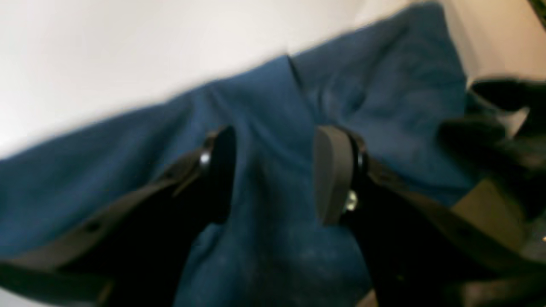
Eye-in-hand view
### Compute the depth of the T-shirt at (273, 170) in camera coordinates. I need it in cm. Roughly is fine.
16 centimetres

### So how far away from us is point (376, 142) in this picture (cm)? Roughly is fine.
19 centimetres

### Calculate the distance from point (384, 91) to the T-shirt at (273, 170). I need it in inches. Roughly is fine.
5 inches

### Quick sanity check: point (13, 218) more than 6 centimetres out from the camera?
Yep

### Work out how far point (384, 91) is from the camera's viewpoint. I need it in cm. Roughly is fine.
21 centimetres

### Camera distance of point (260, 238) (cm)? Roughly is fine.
14 centimetres

